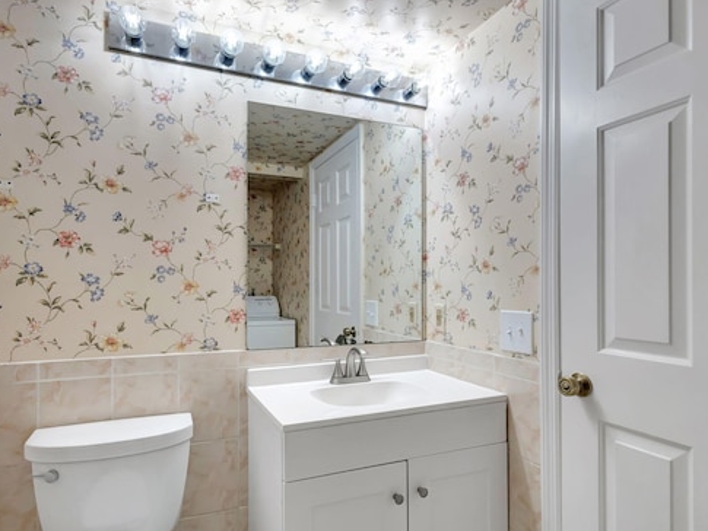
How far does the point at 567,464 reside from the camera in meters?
1.25

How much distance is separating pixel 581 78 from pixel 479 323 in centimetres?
81

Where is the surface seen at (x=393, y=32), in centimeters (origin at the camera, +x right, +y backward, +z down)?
(14, -166, -86)

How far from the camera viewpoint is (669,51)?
103 cm

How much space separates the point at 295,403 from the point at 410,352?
25.2 inches

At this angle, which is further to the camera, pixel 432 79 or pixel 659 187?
pixel 432 79

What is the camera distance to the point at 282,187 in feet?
5.46

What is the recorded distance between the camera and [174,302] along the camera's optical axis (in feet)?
4.82

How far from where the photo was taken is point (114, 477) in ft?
3.87

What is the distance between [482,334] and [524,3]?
3.54ft

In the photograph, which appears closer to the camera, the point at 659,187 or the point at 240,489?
the point at 659,187

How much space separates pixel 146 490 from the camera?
3.97 ft

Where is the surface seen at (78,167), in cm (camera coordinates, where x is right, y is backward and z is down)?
(-88, -137, -31)

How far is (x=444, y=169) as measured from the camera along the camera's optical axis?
1793 millimetres

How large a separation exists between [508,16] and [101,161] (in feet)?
4.62

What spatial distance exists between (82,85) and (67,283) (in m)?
0.63

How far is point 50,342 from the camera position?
4.34ft

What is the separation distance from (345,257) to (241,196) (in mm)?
475

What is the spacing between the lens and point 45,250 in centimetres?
132

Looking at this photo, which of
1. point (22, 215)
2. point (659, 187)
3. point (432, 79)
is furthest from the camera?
point (432, 79)

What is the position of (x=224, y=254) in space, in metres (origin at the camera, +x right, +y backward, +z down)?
(-0.46, -1.54, -0.04)

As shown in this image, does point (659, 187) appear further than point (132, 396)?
No

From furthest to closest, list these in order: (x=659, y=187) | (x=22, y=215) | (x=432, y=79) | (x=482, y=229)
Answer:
(x=432, y=79) > (x=482, y=229) > (x=22, y=215) > (x=659, y=187)
